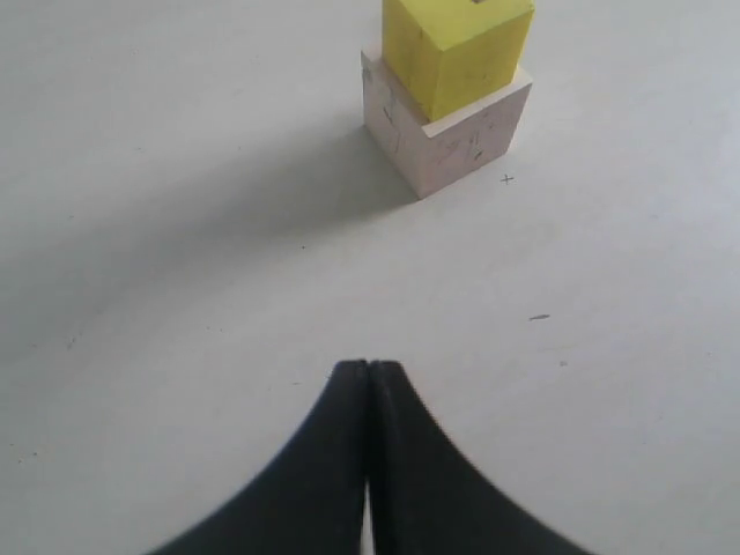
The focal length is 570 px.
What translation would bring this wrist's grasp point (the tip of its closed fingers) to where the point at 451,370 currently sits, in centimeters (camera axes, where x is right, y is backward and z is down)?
(5.2, -24.2, 4.4)

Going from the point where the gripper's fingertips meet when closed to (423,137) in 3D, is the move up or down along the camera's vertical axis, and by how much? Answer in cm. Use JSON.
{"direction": "up", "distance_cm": 10.2}

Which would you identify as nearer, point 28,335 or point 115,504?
point 115,504

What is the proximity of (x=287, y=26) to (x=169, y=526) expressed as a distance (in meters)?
0.386

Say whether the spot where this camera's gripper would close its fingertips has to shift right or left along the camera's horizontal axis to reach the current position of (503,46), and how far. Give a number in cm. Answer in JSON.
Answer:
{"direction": "right", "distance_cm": 7.3}

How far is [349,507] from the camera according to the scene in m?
0.069

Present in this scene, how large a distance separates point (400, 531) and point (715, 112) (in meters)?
0.477

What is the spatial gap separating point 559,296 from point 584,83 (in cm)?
18.4

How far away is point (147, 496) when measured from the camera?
337mm

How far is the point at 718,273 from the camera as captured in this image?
0.385m

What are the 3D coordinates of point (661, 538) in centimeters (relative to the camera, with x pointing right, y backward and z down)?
(16.4, -32.0, 16.0)

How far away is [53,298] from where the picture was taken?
0.389 metres

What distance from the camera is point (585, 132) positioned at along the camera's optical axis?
435 millimetres

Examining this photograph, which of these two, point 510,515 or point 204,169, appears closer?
point 510,515

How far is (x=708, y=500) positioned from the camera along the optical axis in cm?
32.8

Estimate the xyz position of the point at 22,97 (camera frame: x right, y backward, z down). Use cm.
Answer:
(-27.7, -46.1, -12.4)

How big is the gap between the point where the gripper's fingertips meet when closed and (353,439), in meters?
0.034

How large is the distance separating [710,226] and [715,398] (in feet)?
0.396

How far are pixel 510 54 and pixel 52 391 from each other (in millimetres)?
346

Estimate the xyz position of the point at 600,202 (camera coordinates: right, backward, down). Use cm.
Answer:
(16.6, -40.9, -3.5)

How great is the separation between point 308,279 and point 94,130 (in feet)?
0.697

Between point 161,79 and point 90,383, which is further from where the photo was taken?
point 161,79

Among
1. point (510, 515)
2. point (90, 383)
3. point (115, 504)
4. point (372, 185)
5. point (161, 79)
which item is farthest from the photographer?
point (161, 79)

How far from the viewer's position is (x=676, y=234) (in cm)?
39.8

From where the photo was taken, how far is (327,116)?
0.447 m

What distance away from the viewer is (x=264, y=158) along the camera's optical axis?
43.2 centimetres

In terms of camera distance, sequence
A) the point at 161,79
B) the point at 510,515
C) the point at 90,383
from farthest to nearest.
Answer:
1. the point at 161,79
2. the point at 90,383
3. the point at 510,515
